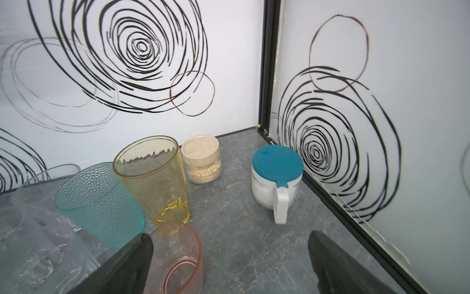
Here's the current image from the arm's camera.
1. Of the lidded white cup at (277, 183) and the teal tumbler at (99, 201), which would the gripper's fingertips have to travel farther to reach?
teal tumbler
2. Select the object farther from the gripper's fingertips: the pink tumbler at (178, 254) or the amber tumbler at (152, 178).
pink tumbler
